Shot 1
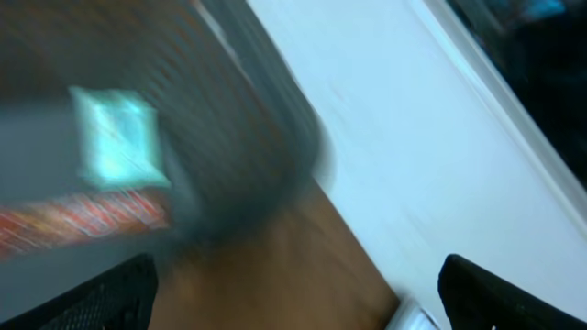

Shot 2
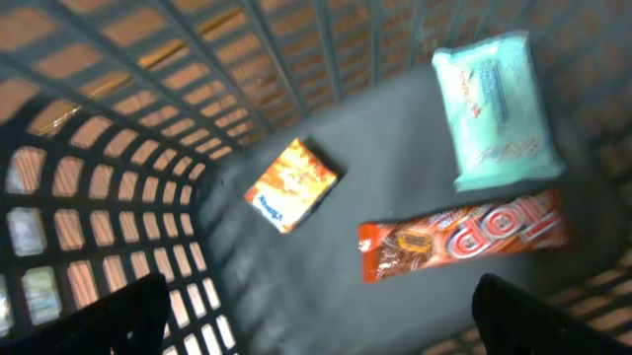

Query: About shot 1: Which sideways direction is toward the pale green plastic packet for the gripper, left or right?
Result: left
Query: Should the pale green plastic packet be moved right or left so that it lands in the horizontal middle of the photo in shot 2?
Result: left
